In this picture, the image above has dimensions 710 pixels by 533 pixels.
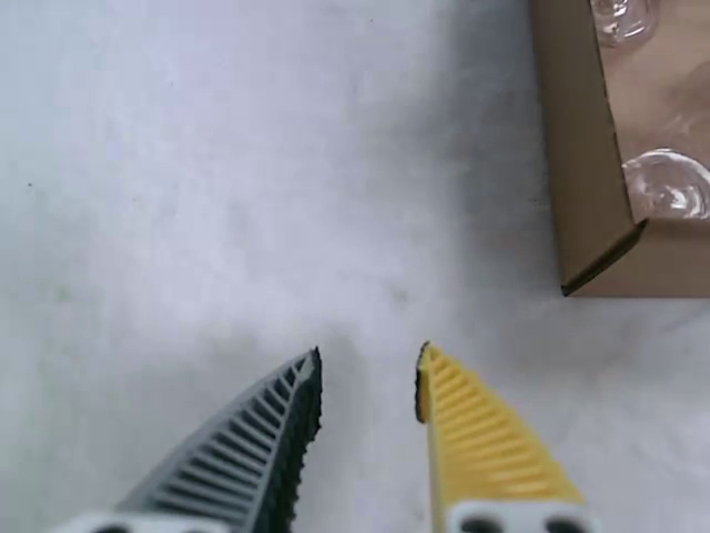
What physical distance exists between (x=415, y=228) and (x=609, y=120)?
59 millimetres

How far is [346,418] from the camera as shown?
0.498 feet

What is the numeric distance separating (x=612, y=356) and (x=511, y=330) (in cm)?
3.1

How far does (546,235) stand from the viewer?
0.161 m

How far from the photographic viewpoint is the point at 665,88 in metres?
0.163

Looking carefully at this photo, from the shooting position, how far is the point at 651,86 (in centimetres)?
16.3

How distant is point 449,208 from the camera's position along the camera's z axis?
0.523ft

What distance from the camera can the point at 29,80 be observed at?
6.83 inches

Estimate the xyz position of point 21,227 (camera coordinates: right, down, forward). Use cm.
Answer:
(-10.1, -1.1, 15.9)

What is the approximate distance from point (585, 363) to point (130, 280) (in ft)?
0.460

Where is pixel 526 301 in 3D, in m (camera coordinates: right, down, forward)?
(0.057, 0.012, 0.157)

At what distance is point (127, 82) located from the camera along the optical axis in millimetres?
172

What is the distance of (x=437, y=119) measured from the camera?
166 millimetres

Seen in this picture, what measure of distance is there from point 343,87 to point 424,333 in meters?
0.085

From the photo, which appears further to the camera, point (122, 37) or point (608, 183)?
point (122, 37)

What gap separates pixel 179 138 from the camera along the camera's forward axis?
0.545 feet

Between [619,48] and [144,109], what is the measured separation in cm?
15.8

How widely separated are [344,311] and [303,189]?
0.135 ft

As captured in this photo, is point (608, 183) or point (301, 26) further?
point (301, 26)

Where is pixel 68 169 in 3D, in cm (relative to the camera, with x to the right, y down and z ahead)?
(-8.9, -3.0, 16.4)
